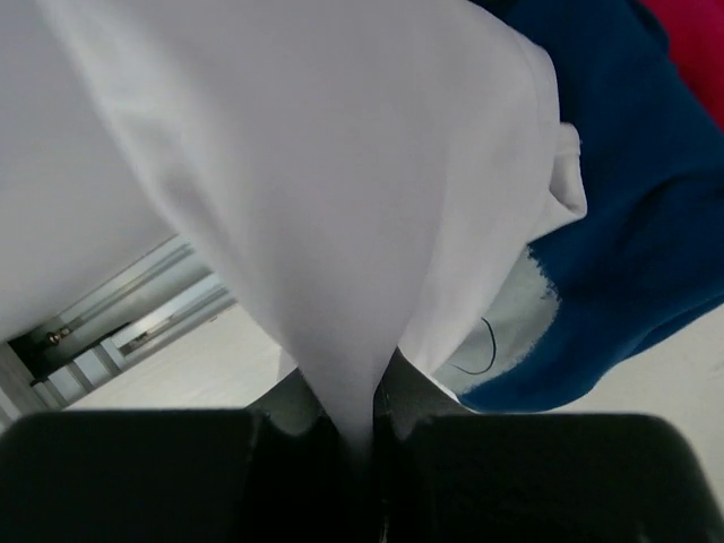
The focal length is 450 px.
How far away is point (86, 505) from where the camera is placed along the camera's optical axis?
30 millimetres

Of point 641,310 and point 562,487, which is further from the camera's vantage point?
point 641,310

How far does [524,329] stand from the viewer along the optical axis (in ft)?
0.732

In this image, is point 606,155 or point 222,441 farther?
point 606,155

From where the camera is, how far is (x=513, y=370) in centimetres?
23.0

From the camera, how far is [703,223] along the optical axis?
0.182 m

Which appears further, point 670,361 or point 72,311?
point 72,311

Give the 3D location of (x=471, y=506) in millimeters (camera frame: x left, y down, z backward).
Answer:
(-8, 15, -29)

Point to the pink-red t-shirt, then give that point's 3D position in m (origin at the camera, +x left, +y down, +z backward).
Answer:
[692, 45], at (-0.153, -0.106, -0.194)

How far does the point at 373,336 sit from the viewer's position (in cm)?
12.1

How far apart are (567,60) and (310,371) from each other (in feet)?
0.626

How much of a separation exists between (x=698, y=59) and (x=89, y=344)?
16.46 inches

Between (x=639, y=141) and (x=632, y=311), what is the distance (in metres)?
0.076

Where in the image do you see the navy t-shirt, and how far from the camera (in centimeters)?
(634, 226), 20.0 centimeters

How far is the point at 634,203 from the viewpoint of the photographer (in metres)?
0.198

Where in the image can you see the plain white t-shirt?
(317, 170)

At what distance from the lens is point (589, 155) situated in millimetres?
201

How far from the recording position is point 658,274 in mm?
192

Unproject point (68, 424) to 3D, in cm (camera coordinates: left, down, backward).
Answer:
(2.1, 1.1, -3.4)

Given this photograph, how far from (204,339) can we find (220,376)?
3.1 centimetres
